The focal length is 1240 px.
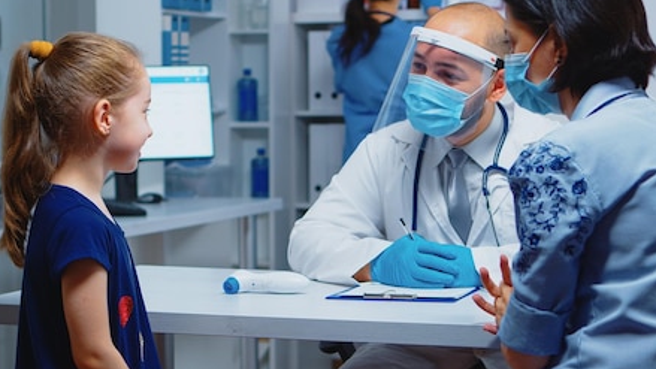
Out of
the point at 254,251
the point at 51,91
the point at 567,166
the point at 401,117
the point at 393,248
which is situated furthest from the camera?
the point at 254,251

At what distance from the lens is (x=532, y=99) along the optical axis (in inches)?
73.3

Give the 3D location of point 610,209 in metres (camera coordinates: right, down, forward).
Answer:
(0.33, 0.03, 1.45)

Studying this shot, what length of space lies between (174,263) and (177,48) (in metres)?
0.76

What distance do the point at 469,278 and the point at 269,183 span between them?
8.22 ft

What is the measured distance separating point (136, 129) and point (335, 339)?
0.44 m

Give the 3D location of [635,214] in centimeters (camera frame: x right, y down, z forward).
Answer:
(36, 3, 144)

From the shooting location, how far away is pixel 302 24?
486 centimetres

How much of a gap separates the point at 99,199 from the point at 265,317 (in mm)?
320

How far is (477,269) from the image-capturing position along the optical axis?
2.23 meters

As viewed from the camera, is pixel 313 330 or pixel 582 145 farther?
pixel 313 330

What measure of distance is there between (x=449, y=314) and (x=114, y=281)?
0.53 metres

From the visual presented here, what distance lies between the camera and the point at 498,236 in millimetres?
2386

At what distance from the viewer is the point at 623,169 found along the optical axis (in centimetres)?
144

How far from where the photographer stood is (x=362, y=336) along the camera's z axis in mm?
1887

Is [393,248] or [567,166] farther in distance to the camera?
[393,248]

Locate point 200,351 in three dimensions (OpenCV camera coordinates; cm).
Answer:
(-45, 59, 441)

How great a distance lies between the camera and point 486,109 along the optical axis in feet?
8.12

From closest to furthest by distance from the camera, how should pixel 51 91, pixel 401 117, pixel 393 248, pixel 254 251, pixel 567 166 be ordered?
pixel 567 166 → pixel 51 91 → pixel 393 248 → pixel 401 117 → pixel 254 251

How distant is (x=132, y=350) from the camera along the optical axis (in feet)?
5.94

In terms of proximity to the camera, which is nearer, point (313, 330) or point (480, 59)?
point (313, 330)

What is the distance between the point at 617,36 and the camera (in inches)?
62.4

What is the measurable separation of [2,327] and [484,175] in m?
2.20
